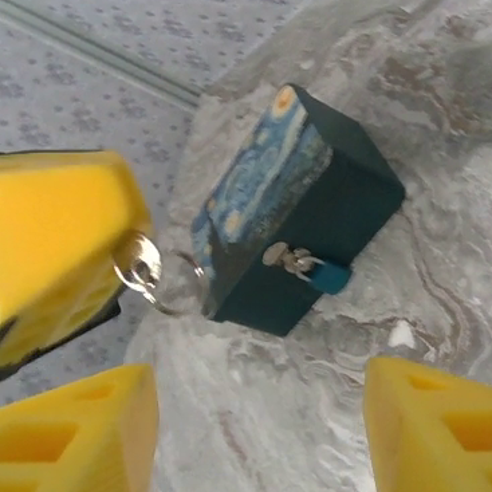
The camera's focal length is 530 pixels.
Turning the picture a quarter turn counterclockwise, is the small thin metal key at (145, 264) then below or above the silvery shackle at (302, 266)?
below
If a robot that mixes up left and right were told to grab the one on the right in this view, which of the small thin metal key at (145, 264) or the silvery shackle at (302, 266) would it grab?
the small thin metal key
